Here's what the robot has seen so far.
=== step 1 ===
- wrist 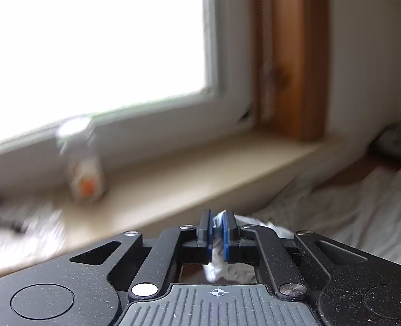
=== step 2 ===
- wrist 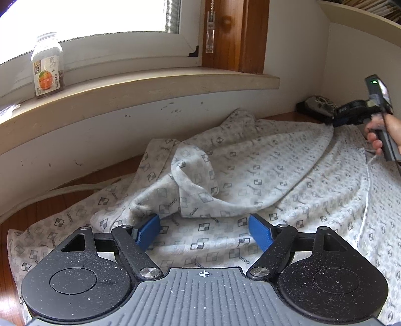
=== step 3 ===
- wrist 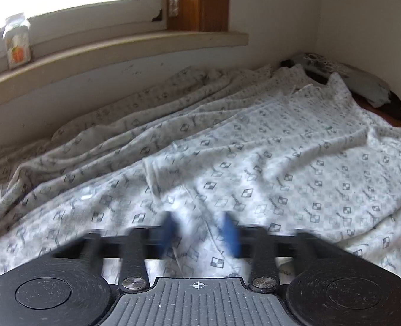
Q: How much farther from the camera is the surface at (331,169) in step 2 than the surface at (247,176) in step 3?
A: 5.4cm
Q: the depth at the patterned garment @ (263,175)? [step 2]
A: approximately 21.8cm
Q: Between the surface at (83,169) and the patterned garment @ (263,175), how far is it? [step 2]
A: approximately 22.6cm
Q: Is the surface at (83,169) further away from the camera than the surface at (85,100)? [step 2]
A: yes
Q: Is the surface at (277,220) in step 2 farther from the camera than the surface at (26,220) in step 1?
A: no
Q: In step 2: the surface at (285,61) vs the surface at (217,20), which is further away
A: the surface at (285,61)
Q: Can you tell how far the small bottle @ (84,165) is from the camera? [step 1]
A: approximately 25.7cm
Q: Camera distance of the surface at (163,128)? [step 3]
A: approximately 24.3cm
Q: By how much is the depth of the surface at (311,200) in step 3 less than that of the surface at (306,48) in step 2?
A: 27.7cm
